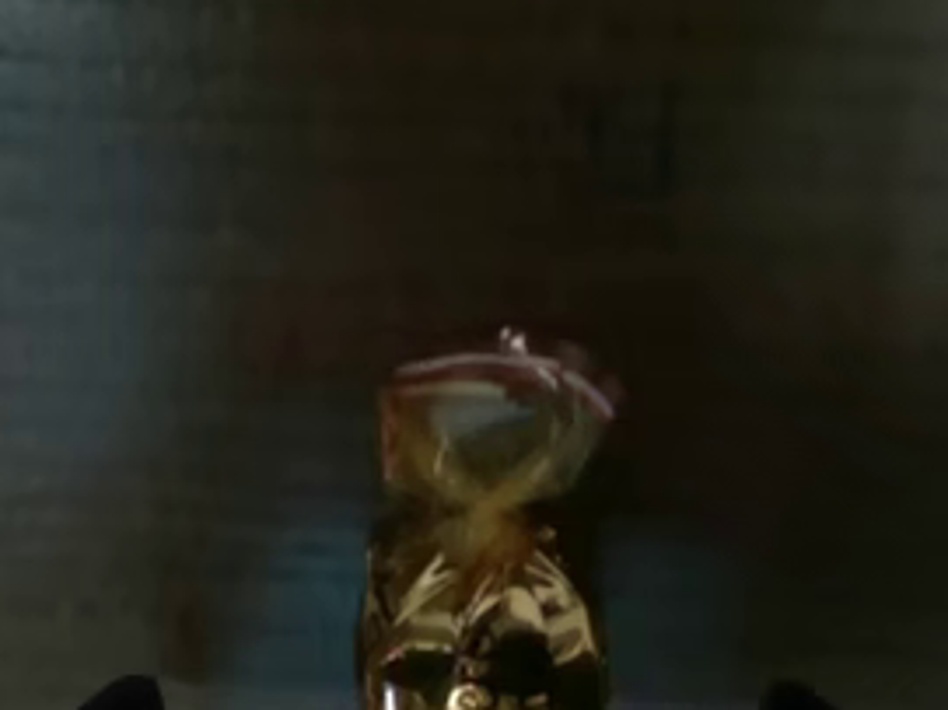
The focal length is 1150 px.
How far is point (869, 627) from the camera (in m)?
0.104
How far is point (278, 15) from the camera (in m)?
0.083
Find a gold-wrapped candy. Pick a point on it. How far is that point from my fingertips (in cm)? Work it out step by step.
Where the fingertips would meet: pixel (475, 681), depth ≈ 9.9 cm
Gold-wrapped candy: pixel (474, 627), depth ≈ 8.9 cm
Forward = object depth - fingertip depth = 8.9 - 9.9 = -1.0 cm
Right of the fingertips ≈ 0.0 cm
Down from the fingertips ≈ -0.7 cm
Straight-line distance = √(forward² + right² + down²) = √((-1.0)² + 0.0² + (-0.7)²) = 1.2 cm
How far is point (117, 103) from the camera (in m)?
0.085
